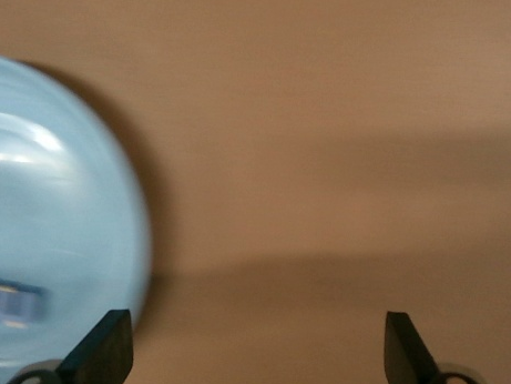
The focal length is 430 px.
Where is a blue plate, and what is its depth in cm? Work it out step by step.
Location: (39, 223)
Edges: (38, 72), (38, 361)
Size in the image = 361 - 72 = 289 px
Actual size ≈ 16.4 cm
Distance = focal length * actual size / size in the image = 430 * 16.4 / 289 = 24.4 cm
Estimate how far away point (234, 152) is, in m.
0.245
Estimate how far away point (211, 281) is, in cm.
25.2
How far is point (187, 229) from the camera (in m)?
0.249
